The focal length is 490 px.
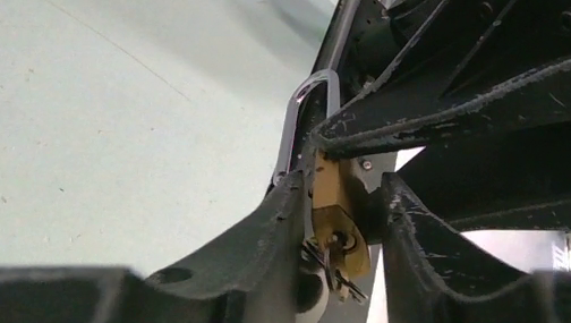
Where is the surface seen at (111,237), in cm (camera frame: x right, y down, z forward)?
(-11.2, 4.9, 34.1)

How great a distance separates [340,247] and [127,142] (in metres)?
0.270

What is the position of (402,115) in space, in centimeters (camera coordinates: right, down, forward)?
(3.2, -1.3, 13.1)

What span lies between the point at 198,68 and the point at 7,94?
14.3cm

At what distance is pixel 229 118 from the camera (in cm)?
42.4

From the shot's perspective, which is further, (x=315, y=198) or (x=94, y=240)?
(x=94, y=240)

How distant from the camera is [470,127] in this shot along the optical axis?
0.404ft

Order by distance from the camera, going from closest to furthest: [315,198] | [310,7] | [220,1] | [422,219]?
[422,219], [315,198], [220,1], [310,7]

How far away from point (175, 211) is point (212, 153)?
58 millimetres

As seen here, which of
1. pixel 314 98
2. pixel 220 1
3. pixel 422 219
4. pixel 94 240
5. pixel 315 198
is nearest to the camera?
pixel 422 219

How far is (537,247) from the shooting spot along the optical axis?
67.6 centimetres

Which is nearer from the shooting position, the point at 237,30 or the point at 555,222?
the point at 555,222

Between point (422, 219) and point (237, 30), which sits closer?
point (422, 219)

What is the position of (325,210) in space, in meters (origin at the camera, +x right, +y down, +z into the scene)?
(0.011, 0.012, 0.127)

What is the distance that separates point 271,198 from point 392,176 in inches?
1.35

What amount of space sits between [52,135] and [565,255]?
0.718 meters

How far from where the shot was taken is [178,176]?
38.1cm

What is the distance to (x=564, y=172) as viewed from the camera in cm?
13.2

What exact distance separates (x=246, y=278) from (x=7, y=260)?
280mm

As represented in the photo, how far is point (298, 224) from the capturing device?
116mm

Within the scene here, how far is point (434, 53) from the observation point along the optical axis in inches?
5.96

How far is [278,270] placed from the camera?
0.279ft

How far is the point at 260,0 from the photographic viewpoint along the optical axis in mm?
489
